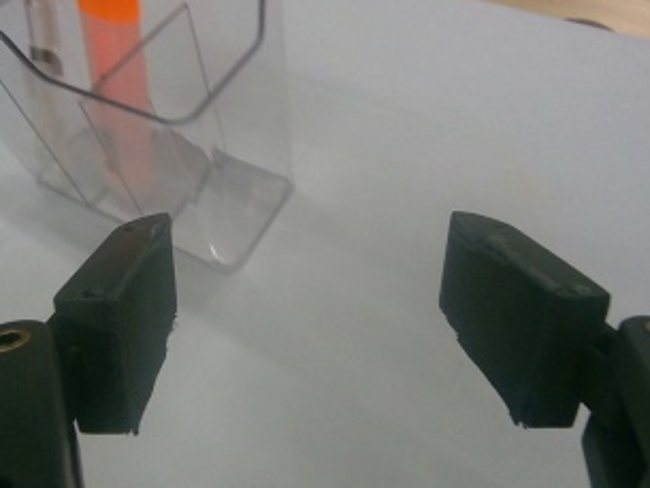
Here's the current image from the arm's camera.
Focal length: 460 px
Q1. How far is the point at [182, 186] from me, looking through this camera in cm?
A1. The depth is 15.3 centimeters.

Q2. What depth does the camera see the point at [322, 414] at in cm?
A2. Estimated at 16.6 centimeters.

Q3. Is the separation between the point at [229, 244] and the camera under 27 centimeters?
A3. Yes

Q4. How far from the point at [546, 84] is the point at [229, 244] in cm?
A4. About 19.3 centimeters apart.

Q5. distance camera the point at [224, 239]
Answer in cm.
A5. The camera is 20.2 centimeters from the point at [224, 239].

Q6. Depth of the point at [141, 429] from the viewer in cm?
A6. The depth is 16.1 centimeters.

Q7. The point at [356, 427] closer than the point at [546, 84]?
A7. Yes

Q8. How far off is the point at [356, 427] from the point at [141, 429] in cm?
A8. About 7.7 centimeters, straight-line.

